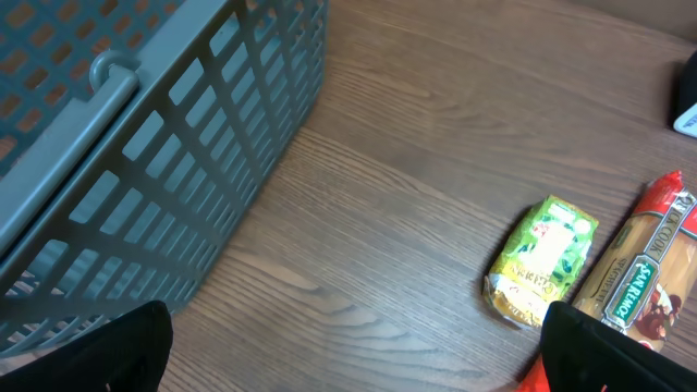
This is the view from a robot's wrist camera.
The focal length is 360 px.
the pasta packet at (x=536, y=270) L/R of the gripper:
right
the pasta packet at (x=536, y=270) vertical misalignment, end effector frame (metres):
0.145 down
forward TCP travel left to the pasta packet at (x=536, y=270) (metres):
0.208
